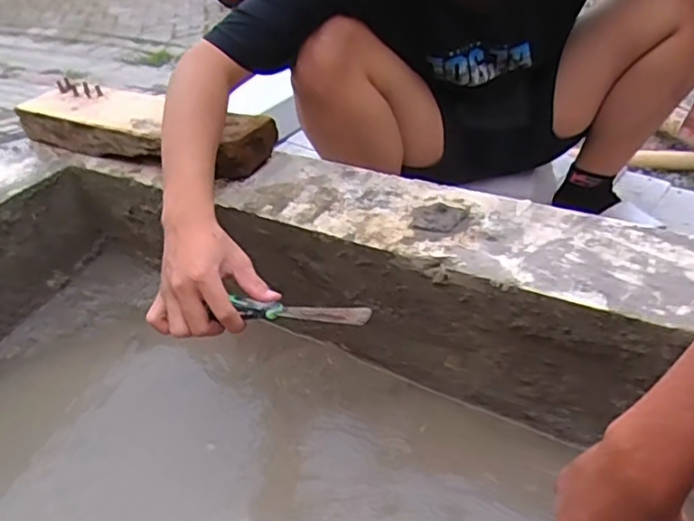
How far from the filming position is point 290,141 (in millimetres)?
1523

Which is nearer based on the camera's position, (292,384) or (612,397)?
(612,397)

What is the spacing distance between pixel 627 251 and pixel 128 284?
0.734 metres

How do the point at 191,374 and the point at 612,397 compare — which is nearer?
the point at 612,397

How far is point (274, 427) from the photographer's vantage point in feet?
2.485

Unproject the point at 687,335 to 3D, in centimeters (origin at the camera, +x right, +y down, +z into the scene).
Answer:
(29.0, 6.3, 52.4)

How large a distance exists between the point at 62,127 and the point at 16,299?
0.874ft

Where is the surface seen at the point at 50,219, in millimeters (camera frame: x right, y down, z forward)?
(-448, -62, 938)

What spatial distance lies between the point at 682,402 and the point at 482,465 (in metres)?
0.398

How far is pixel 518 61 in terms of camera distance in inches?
35.80

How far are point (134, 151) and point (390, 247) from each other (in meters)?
0.432

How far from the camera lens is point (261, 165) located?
84.1 centimetres

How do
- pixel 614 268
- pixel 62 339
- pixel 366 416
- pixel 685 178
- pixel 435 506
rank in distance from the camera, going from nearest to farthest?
1. pixel 614 268
2. pixel 435 506
3. pixel 366 416
4. pixel 62 339
5. pixel 685 178

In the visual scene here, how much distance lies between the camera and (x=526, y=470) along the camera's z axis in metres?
0.662

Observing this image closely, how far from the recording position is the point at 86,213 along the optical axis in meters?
0.986

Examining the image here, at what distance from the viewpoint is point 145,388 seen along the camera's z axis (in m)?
0.799

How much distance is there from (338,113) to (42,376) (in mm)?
564

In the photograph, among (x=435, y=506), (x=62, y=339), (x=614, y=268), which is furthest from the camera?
(x=62, y=339)

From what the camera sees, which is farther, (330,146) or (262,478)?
(330,146)

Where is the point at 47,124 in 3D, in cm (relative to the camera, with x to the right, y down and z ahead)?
(-46.4, -21.1, 95.9)

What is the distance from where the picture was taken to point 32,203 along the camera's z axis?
903mm

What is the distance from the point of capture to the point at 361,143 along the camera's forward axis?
90.1cm

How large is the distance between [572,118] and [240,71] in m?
0.569
